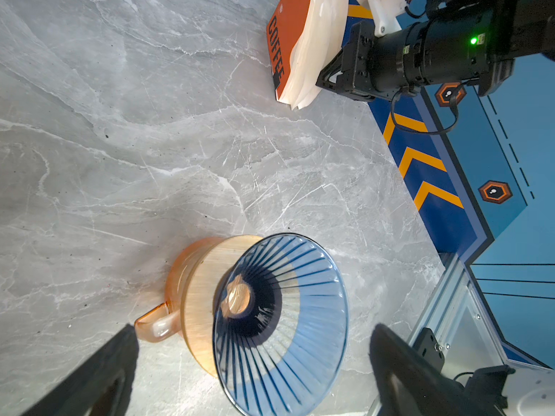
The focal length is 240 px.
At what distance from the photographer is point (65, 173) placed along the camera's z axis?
21.0 centimetres

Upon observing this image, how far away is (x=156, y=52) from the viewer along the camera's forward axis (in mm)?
279

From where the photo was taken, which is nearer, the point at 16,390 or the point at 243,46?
the point at 16,390

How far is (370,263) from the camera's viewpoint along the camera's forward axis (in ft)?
1.406

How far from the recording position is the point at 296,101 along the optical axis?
14.65 inches

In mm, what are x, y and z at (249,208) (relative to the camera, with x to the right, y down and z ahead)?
(-38, 0, 315)

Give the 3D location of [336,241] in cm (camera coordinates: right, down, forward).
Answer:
(9.0, 4.9, 39.4)

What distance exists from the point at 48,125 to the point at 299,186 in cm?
30.1

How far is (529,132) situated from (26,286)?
69.7 cm

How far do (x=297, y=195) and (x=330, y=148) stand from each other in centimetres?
11.7

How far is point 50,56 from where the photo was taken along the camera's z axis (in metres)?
0.217

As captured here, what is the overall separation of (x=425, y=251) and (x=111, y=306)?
55.8 cm

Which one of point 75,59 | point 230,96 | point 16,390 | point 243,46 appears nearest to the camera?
point 16,390

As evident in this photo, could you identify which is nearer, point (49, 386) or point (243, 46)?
point (49, 386)

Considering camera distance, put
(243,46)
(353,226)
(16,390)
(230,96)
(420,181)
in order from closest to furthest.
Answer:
(16,390)
(230,96)
(243,46)
(353,226)
(420,181)

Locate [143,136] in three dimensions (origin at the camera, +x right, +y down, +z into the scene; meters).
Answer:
(-0.151, -0.075, 0.254)

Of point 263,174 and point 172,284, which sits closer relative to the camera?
point 172,284

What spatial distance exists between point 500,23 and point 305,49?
18.4cm

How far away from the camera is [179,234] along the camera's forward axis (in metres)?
0.259

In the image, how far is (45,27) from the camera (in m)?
0.218

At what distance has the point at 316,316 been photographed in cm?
18.1

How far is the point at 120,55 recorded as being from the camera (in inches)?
10.01

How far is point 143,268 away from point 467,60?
349 millimetres
